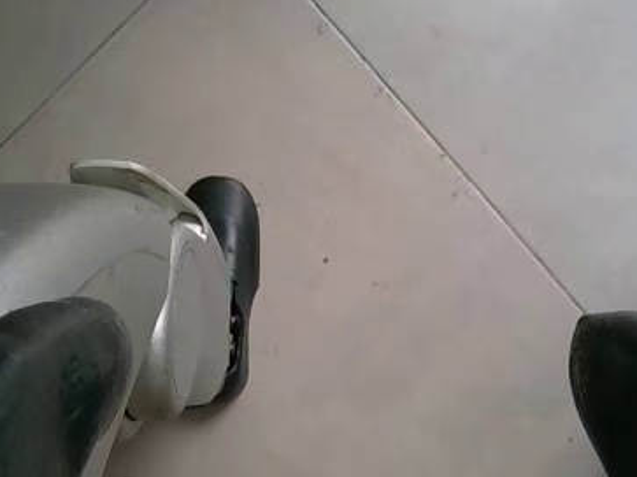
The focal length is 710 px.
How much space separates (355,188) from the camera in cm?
61.8

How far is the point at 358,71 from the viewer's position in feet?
2.00

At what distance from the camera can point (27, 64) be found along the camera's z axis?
0.60 metres

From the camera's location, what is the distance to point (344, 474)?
638mm

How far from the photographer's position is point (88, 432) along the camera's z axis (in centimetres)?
8.8

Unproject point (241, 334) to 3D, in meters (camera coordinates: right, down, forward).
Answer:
(-0.066, 0.081, 0.591)

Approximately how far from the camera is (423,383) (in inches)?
24.97

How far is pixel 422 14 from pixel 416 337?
0.902 ft

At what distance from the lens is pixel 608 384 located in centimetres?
9.4

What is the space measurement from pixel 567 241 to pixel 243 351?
29.8 centimetres

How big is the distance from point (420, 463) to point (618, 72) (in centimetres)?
38.0

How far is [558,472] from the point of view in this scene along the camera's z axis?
647 millimetres

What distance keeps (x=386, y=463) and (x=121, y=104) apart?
39.5 cm

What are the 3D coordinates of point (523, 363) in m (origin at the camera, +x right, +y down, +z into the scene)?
(0.183, 0.113, 0.637)

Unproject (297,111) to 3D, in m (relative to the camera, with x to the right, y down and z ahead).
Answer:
(-0.019, -0.107, 0.610)

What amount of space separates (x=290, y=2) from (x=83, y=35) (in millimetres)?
176

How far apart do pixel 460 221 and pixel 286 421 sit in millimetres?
235

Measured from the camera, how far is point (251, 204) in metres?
0.61
